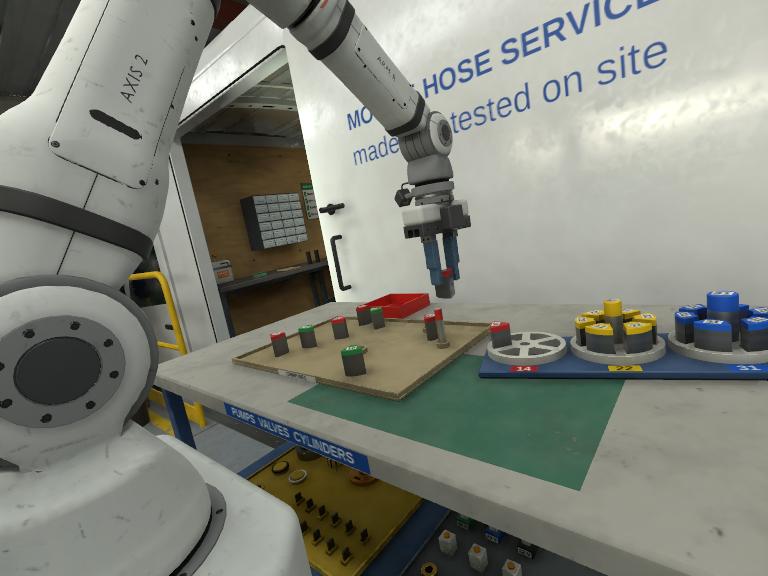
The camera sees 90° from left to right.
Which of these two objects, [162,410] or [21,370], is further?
[162,410]

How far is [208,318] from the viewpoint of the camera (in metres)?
2.559

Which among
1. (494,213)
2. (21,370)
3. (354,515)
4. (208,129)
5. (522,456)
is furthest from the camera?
(208,129)

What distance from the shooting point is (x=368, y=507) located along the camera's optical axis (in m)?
0.861

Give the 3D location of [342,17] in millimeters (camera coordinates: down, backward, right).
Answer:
(-311, -438, -48)

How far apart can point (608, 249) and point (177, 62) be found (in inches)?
36.54

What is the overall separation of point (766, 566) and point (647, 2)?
952 mm

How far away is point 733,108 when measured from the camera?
2.355ft

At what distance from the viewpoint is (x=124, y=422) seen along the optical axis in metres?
0.261

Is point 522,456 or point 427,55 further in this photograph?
point 427,55

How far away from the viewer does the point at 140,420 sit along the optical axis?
2704 mm

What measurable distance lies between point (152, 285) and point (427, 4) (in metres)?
3.005

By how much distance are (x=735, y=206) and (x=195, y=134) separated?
322.6 cm

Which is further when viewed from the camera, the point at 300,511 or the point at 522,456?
the point at 300,511

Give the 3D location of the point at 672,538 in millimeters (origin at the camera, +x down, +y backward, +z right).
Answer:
(173, -263, 200)

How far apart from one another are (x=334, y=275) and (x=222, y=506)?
4.134 ft

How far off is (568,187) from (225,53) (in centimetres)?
166.0

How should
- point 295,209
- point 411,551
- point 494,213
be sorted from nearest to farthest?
1. point 411,551
2. point 494,213
3. point 295,209

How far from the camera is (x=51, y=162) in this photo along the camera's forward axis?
235 mm

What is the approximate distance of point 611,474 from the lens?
1.084ft

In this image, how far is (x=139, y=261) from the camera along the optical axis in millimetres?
280

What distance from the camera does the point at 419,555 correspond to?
0.714m

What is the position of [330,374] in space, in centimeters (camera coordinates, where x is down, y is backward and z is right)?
(15.0, -66.0, -9.3)
